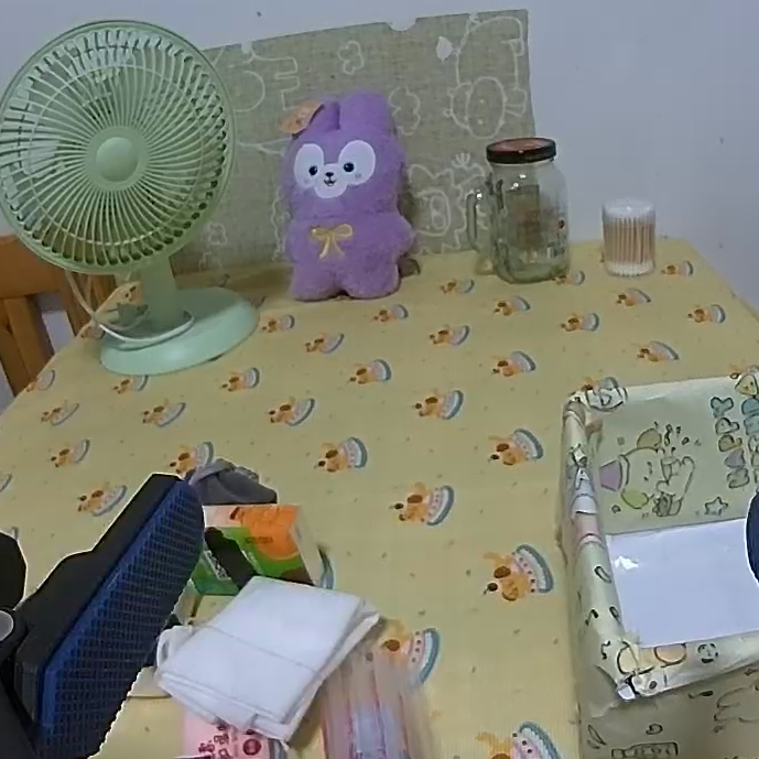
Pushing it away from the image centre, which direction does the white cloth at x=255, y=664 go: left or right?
left
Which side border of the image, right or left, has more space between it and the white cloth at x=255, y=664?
right
